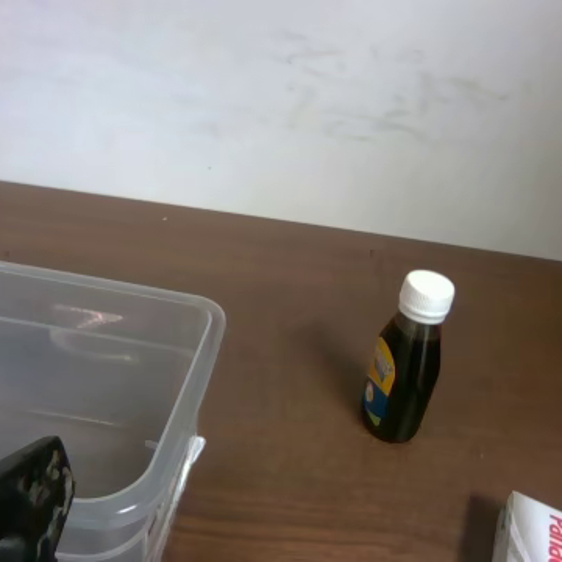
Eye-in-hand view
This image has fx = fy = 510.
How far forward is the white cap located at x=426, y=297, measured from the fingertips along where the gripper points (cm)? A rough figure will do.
19cm
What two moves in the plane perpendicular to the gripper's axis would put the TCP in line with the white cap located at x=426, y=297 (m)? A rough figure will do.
right: 0.06m, down: 0.06m
